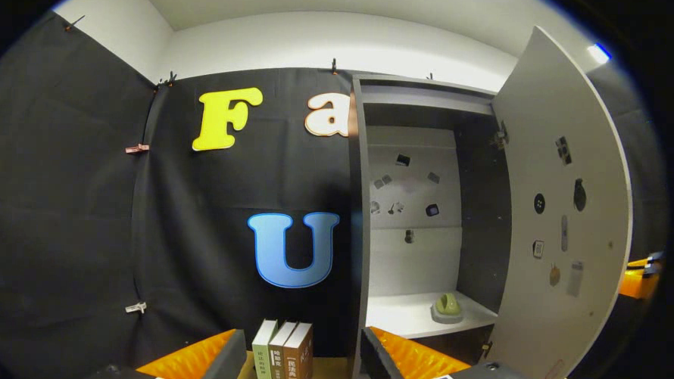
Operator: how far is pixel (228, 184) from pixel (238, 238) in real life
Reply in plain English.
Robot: Best guess: 23.7 centimeters.
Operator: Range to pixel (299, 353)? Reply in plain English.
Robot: I'd estimate 46.7 centimeters.
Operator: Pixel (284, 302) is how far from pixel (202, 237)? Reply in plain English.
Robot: About 42.1 centimeters, straight-line.
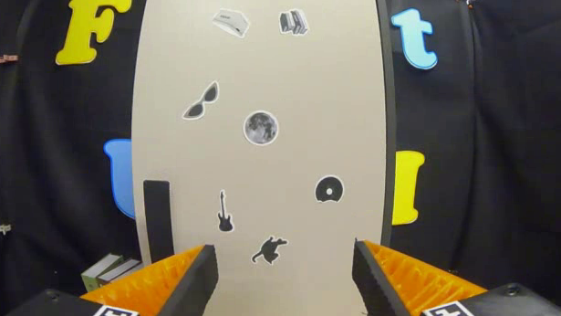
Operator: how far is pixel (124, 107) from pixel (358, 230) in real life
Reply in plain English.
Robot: Best guess: 82.9 centimeters.
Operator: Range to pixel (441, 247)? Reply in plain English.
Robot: I'd estimate 105.7 centimeters.
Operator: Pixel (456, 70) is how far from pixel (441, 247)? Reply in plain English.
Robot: About 83.2 centimeters, straight-line.
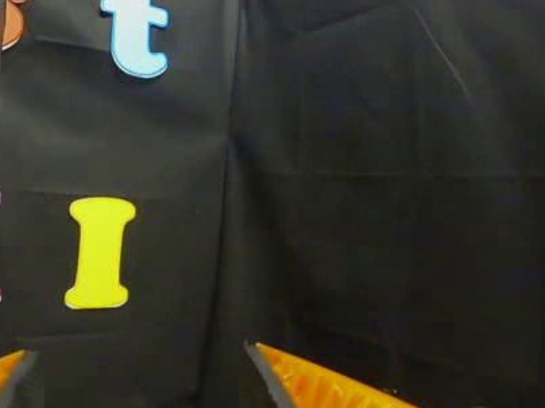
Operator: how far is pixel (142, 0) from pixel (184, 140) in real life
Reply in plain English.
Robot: Best guess: 44.1 centimeters.
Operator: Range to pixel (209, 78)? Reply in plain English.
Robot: I'd estimate 115.7 centimeters.
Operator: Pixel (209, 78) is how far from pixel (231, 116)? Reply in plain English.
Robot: About 13.8 centimeters, straight-line.
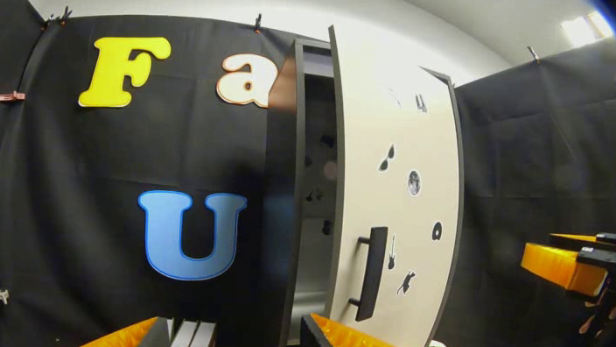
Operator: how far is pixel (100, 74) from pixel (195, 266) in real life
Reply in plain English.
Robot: Best guess: 79.3 centimeters.
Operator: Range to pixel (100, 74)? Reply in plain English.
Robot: I'd estimate 68.0 centimeters.
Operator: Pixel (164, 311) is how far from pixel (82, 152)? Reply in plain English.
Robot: About 64.1 centimeters, straight-line.
